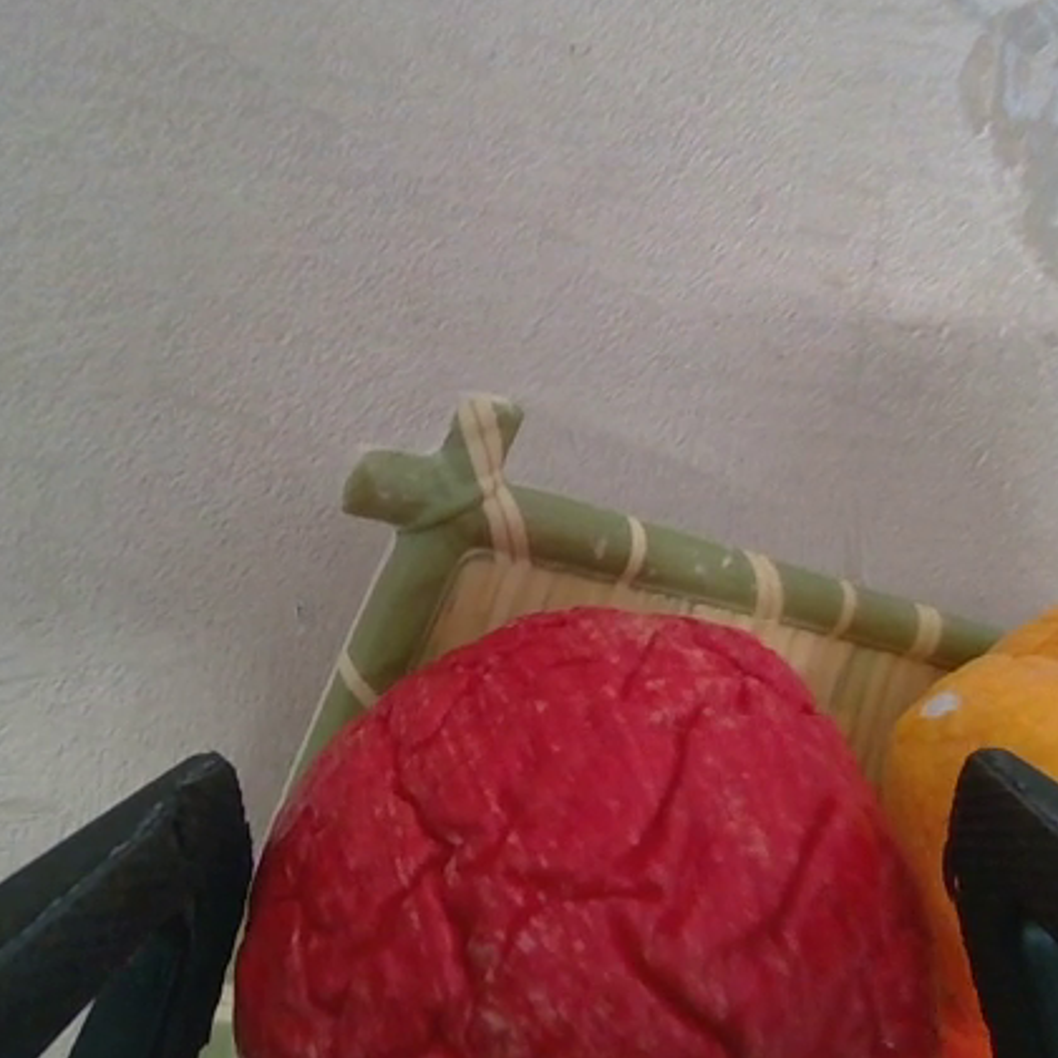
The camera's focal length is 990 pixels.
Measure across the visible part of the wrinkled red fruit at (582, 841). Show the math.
Actual span ≈ 5.6 cm
Edges: (270, 841), (890, 841)
Span in the image = 890 - 270 = 620 px
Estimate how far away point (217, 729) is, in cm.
13.1
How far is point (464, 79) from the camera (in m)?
0.152
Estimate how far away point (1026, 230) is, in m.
0.181
